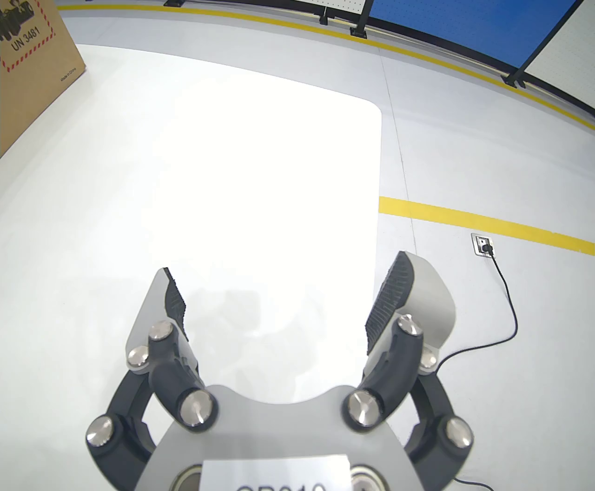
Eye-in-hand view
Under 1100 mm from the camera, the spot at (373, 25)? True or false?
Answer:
false
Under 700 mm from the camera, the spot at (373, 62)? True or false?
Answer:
false
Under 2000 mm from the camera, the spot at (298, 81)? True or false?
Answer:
true
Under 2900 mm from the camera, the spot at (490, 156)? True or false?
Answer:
true
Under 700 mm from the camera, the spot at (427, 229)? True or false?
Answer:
false
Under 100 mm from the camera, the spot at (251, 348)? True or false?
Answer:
false
